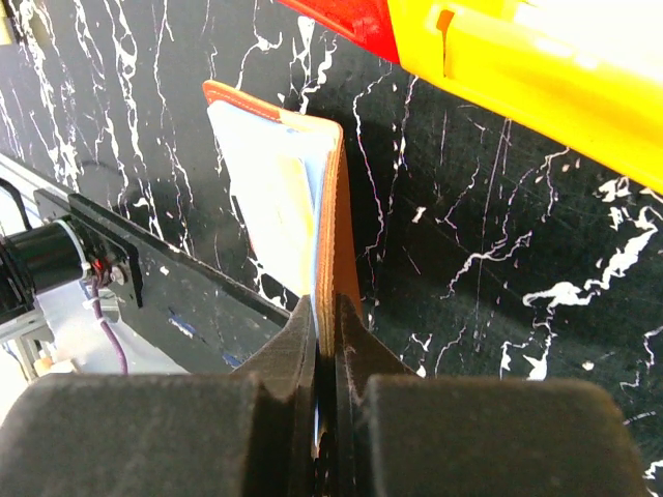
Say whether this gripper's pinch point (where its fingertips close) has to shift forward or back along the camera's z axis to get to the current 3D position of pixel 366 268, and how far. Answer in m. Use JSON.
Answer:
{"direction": "forward", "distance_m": 0.053}

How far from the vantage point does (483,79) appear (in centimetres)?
10.3

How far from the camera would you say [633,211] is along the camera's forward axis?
0.414 feet

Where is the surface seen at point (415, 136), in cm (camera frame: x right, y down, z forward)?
(3.3, -4.6, 16.1)

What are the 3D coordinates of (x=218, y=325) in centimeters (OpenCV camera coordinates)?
(-8.9, 5.7, 31.9)

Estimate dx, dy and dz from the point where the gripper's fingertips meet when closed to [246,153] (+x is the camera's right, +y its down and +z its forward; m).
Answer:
(-0.033, -0.059, 0.013)

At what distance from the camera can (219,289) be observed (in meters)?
0.304

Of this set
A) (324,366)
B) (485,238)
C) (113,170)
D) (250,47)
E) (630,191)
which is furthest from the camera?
(113,170)

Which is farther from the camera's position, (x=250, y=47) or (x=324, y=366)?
(x=250, y=47)

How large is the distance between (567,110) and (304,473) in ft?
0.311

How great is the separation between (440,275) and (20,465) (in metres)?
0.164

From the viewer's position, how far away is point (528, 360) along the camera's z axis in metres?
0.166

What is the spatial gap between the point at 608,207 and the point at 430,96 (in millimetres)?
72

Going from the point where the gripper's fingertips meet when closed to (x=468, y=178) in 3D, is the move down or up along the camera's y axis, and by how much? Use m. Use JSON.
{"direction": "up", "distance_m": 0.048}

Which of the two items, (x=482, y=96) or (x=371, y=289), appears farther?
(x=371, y=289)

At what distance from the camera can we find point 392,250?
0.189 metres

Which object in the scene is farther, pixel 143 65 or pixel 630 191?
pixel 143 65

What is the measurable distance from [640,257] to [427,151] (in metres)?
0.081

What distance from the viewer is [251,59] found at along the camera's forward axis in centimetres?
19.8

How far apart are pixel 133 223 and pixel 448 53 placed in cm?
31.0

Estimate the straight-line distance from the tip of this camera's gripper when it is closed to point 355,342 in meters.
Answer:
0.051

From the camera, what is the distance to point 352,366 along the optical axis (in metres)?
0.084

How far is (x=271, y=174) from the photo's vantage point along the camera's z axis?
6.18 inches

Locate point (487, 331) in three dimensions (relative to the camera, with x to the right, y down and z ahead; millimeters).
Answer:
(67, 34, 173)

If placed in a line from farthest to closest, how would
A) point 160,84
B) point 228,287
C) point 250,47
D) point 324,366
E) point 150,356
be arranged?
point 150,356, point 228,287, point 160,84, point 250,47, point 324,366

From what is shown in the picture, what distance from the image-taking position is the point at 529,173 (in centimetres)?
14.1

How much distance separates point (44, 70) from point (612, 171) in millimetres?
417
